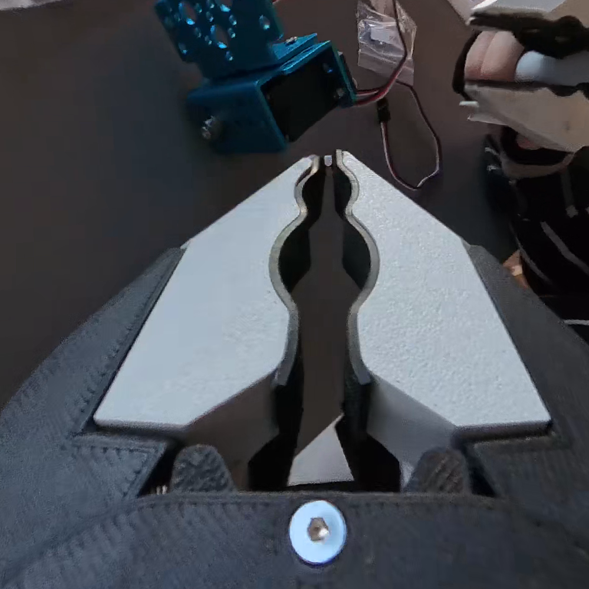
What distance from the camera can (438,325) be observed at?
0.079m

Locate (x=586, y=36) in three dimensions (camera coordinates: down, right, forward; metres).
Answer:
(-0.107, 0.122, 0.171)

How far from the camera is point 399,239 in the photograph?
96mm

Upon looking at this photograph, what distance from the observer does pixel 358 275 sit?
108mm

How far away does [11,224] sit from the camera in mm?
131

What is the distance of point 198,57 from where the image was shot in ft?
0.540

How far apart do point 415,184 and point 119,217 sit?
0.634ft

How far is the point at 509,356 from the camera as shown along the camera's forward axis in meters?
0.074

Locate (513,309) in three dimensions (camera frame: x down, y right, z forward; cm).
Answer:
(0.2, 3.8, 8.1)

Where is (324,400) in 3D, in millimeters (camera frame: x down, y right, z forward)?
(39, 14, 202)

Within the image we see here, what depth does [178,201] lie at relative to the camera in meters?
0.167

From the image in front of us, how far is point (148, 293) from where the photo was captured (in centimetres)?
8.9

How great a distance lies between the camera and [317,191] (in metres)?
0.122
